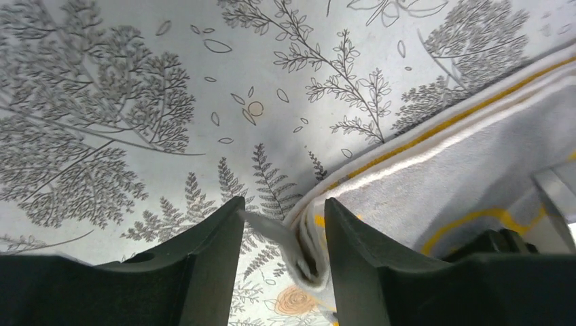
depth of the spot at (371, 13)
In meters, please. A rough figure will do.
0.13 m

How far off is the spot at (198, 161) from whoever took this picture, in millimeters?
145 mm

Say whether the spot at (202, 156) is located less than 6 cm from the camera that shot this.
no

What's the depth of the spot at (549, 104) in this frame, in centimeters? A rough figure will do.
18 cm

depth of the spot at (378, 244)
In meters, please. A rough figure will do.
0.09 m

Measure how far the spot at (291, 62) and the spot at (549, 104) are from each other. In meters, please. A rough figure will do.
0.17 m

